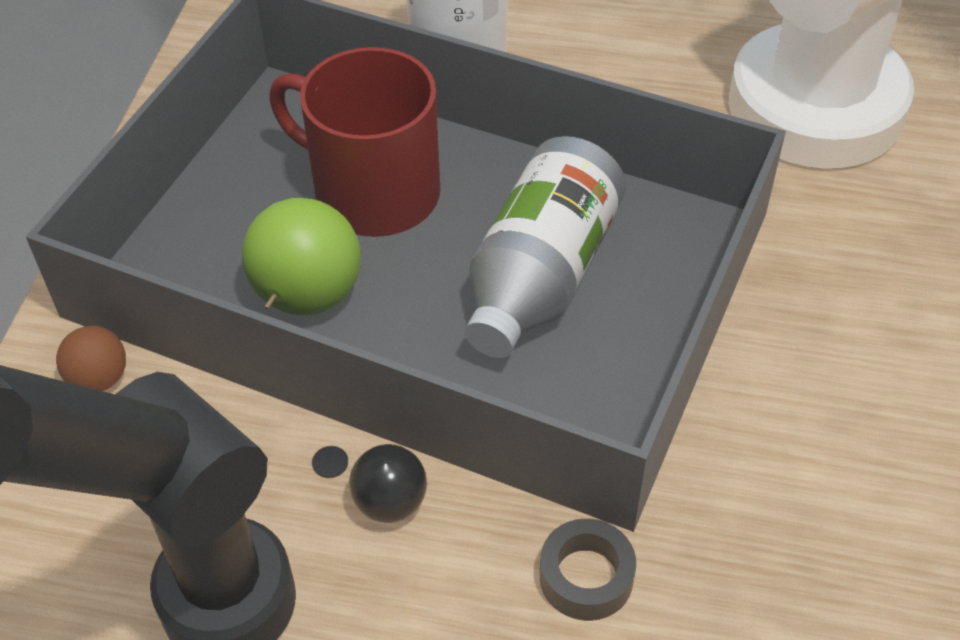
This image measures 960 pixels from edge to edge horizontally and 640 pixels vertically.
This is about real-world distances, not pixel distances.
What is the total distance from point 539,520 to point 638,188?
10.31 inches

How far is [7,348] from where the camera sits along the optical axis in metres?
0.797

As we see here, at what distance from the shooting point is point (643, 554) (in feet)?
2.313

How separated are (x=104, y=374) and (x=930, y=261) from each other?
51.8cm

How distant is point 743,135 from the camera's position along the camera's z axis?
812mm

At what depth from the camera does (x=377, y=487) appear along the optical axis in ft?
2.259

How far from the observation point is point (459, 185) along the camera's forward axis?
34.46 inches

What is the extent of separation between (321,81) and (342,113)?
0.126ft

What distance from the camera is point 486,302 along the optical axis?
75.6cm

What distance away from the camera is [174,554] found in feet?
1.997

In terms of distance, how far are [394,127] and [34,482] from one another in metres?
0.451

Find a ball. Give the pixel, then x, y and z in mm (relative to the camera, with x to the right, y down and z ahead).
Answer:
(388, 483), at (-49, 87, 688)

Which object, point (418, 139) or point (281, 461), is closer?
point (281, 461)

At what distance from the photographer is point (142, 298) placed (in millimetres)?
749

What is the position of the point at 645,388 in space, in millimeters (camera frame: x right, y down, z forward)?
(98, 41, 770)

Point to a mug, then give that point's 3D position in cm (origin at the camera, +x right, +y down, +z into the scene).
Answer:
(369, 166), at (-6.8, -9.4, 79.7)

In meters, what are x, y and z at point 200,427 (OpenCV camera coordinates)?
(-0.120, 0.046, 0.557)

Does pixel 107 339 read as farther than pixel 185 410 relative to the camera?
Yes

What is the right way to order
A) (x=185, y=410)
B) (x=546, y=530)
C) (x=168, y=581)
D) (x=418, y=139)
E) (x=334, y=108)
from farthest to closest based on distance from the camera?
(x=334, y=108), (x=418, y=139), (x=546, y=530), (x=168, y=581), (x=185, y=410)
